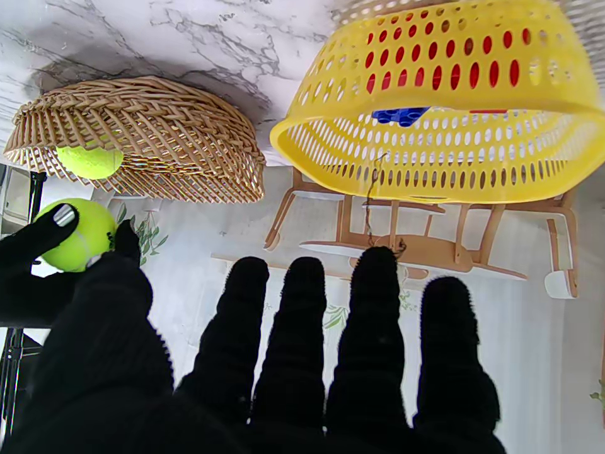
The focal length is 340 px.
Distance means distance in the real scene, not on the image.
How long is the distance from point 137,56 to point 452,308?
27.5 cm

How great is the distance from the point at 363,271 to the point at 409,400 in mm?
577

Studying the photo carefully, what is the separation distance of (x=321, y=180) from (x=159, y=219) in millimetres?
769

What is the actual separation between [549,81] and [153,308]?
894 mm

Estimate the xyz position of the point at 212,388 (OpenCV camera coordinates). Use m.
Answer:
(-0.026, 0.046, 0.095)

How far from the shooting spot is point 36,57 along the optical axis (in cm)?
27.6

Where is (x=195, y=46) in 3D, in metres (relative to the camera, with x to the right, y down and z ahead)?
(-0.075, -0.125, 0.239)

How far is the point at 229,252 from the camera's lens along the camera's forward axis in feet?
2.672

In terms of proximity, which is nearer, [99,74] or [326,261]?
[99,74]

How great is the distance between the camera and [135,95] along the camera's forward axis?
0.272 metres

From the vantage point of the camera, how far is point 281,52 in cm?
23.4

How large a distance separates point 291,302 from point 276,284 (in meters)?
0.625

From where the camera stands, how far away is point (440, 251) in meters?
0.674

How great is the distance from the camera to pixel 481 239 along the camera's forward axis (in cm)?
67.1

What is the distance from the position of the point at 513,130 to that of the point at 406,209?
0.454m

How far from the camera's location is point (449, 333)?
0.111m

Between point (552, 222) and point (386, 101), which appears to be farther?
point (552, 222)

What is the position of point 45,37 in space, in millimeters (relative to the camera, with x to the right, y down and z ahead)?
(-190, -140, 245)

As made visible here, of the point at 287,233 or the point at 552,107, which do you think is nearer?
the point at 552,107

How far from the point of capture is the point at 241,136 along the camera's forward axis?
0.312 metres

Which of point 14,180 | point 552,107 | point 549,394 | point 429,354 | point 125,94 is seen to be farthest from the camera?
point 14,180

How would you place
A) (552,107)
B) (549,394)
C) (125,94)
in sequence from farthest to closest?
(549,394), (125,94), (552,107)

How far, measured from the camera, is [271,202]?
813 mm
